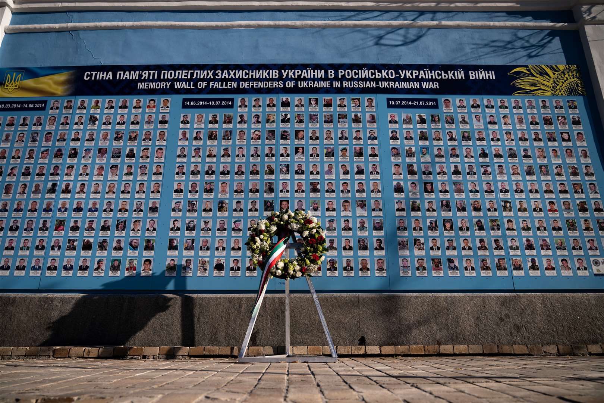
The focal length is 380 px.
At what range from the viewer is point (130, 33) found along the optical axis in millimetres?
7730

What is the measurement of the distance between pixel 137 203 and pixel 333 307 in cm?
386

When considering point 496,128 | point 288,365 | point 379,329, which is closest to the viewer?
point 288,365

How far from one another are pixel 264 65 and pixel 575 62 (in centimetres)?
625

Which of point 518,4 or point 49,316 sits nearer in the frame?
point 49,316

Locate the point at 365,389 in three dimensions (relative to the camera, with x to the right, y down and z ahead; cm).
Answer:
(45, 131, 265)

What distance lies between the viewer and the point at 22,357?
5.73m

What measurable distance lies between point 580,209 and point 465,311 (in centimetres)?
287

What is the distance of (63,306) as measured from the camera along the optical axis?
6133mm

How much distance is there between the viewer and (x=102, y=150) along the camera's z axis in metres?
7.01

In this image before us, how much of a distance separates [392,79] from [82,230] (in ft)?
20.8

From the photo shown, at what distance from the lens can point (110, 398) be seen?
2150 millimetres

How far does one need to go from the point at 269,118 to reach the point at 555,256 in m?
5.57

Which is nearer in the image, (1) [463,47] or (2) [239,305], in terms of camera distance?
(2) [239,305]

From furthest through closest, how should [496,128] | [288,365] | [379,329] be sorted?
[496,128] > [379,329] > [288,365]

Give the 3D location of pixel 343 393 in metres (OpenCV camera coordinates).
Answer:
(0.27, 1.25, 2.47)

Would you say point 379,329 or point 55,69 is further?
point 55,69

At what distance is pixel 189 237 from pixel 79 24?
515cm

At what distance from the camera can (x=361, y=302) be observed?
242 inches

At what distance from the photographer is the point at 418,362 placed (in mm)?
4898

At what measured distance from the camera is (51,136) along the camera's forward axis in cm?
712

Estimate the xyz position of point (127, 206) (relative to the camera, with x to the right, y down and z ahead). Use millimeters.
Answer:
(-3080, 96, 6684)

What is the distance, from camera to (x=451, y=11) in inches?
313
